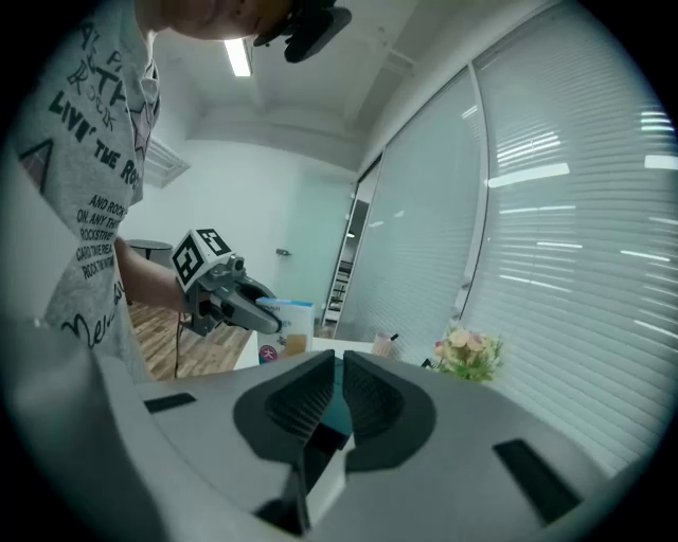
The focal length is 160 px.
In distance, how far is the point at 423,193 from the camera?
2.386 feet

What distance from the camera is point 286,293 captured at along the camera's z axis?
7.708 feet

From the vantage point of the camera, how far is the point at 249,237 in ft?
6.98

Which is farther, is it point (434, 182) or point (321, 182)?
point (321, 182)

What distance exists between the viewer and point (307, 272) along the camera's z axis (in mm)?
2361

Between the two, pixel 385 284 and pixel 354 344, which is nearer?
pixel 354 344

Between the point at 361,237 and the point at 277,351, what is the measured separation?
1404 millimetres

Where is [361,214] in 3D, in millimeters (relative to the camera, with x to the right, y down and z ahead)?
(329, -913, 2406)

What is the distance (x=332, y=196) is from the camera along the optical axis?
2260 millimetres

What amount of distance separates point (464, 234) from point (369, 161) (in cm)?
192.4

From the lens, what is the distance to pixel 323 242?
92.03 inches

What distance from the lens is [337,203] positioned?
2291 mm

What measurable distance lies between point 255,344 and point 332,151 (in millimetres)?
2743

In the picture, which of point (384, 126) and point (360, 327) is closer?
point (360, 327)

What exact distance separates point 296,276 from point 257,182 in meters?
1.54

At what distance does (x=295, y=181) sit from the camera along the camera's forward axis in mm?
2131

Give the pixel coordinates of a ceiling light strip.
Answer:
(238, 56)

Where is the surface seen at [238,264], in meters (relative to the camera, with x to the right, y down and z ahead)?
(-0.170, -0.014, 0.239)
